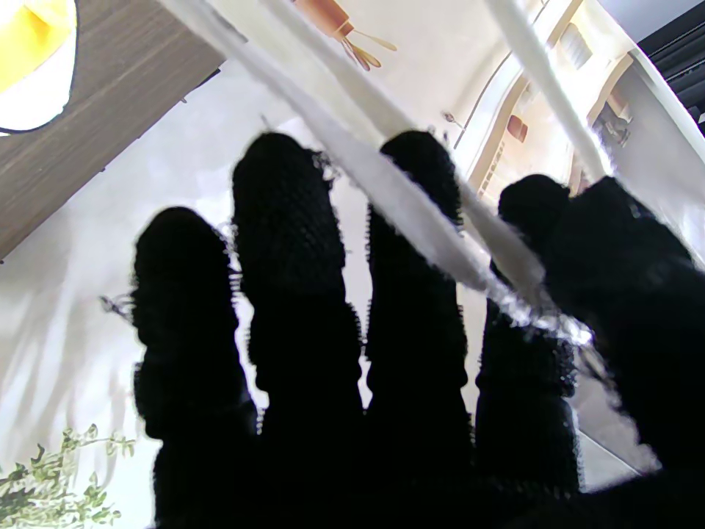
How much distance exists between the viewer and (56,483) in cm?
34.3

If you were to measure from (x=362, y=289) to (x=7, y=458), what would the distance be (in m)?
0.379

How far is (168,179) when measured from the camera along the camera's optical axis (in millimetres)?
442

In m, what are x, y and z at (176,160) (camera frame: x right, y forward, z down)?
(-0.192, 0.451, -0.114)

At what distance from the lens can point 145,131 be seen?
0.432m

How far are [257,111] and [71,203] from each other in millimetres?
238

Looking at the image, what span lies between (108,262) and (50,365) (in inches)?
4.01

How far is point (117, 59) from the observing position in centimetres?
30.0

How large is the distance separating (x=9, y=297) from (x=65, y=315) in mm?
43

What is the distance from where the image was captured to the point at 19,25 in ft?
0.480

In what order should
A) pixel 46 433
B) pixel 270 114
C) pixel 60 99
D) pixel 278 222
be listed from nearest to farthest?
1. pixel 278 222
2. pixel 60 99
3. pixel 46 433
4. pixel 270 114

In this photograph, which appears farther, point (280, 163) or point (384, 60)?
point (384, 60)

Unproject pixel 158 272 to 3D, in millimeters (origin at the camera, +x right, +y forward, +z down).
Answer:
(-40, 85, 2)

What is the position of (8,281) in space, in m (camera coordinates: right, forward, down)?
(-0.295, 0.355, 0.015)

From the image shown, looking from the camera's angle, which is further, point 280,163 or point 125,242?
point 125,242

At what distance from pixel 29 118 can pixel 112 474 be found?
32.1cm

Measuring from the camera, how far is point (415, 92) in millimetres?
620

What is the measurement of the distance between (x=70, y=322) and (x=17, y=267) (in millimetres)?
64

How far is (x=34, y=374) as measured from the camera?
13.85 inches

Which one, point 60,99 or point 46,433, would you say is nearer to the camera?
point 60,99

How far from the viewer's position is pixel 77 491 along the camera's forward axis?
0.349 m

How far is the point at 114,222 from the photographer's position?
1.335 ft

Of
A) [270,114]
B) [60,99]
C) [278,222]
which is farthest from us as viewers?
[270,114]
